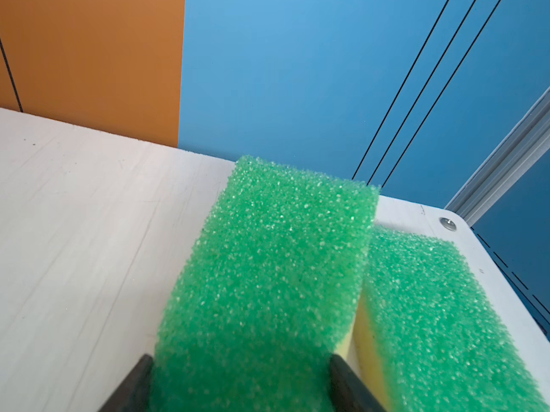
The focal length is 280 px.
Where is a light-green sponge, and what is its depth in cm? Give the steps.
Position in the image: (261, 306)
Opposite edges: (168, 303), (345, 333)
Apparent size = sqrt((345 - 168)**2 + (333 - 303)**2) = 180 px
True size ~ 5.8 cm
Distance = focal length * true size / apparent size = 280 * 5.8 / 180 = 9.0 cm
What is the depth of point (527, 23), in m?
0.39
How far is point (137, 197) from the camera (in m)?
0.18
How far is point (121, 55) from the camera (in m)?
0.34
